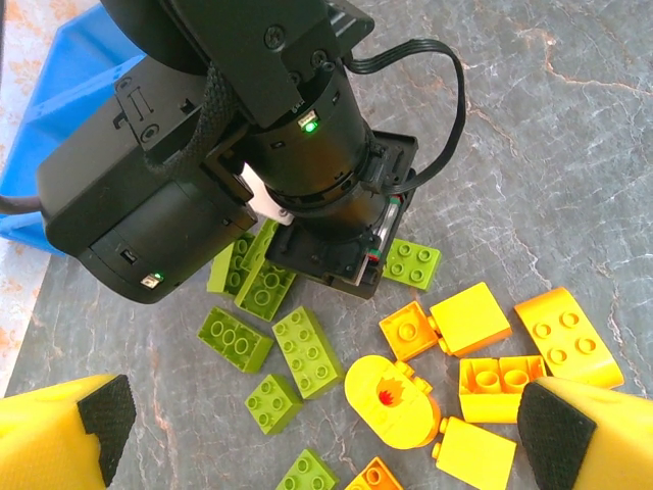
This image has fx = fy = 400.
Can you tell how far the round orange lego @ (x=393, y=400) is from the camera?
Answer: 9.9 in
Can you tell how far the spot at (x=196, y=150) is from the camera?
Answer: 5.4 in
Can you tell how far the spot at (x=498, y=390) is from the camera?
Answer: 9.2 in
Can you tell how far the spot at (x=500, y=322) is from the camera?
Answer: 9.4 in
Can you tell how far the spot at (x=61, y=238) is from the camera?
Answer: 5.6 in
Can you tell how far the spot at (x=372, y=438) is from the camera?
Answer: 11.0 in
